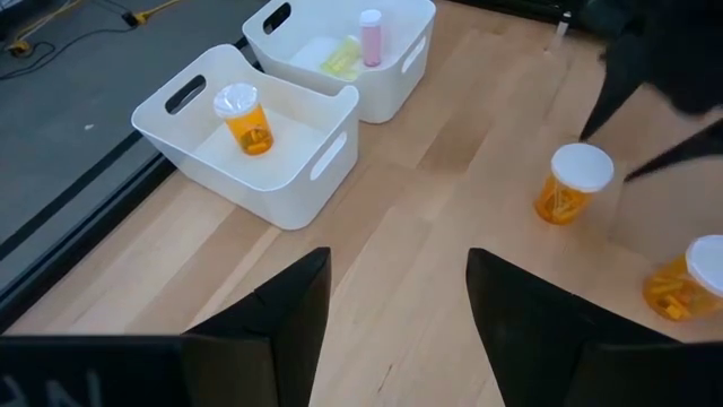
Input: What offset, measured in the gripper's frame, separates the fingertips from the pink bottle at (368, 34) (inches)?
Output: 0.3 inches left, 4.0 inches up, 15.5 inches forward.
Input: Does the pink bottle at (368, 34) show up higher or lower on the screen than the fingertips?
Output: Higher.
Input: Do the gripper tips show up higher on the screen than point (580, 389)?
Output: Yes.
